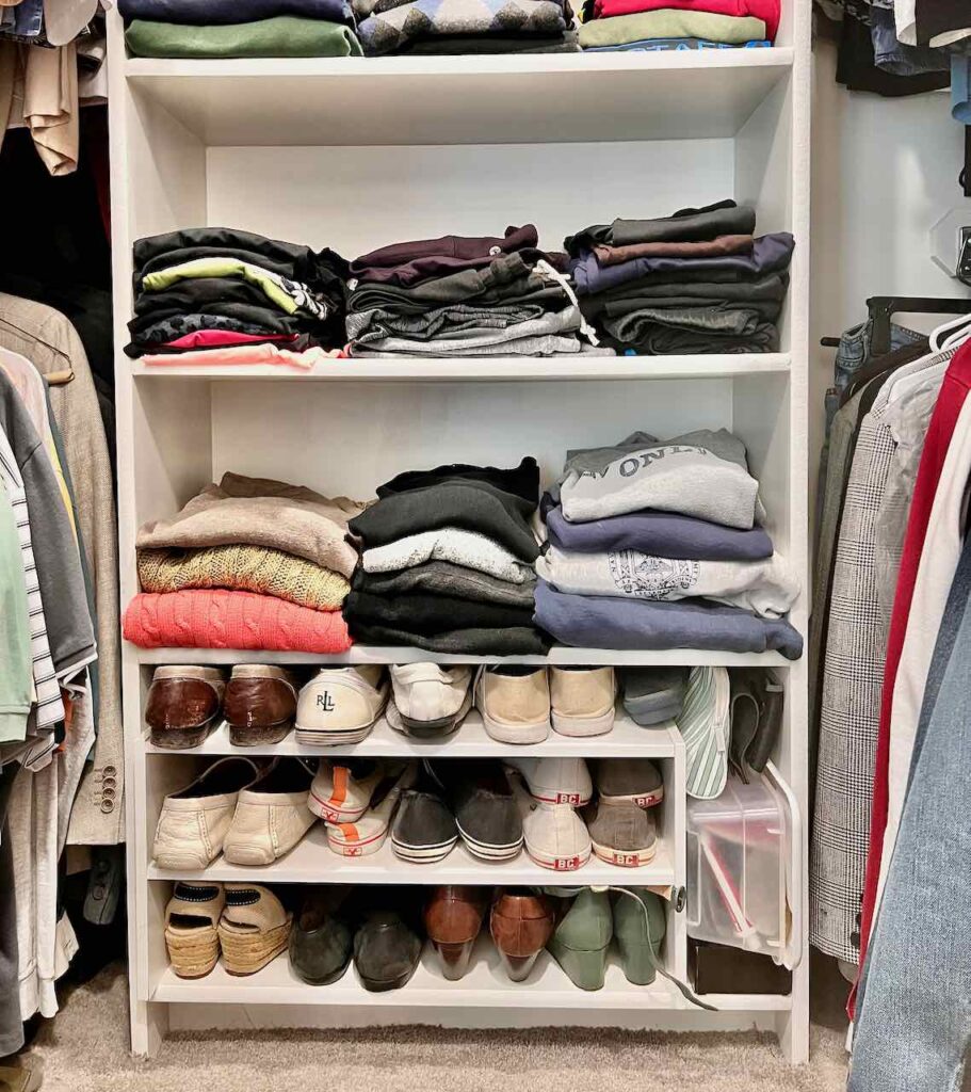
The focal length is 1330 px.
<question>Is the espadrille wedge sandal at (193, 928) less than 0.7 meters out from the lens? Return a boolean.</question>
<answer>False</answer>
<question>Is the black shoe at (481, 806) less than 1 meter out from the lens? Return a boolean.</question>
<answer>False</answer>
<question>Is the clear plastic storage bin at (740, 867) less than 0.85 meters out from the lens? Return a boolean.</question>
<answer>False</answer>
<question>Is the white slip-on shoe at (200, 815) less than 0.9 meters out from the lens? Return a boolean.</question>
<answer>False</answer>
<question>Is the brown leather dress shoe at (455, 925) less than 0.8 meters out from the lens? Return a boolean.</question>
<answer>False</answer>
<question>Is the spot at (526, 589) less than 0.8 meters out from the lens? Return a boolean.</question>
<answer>False</answer>
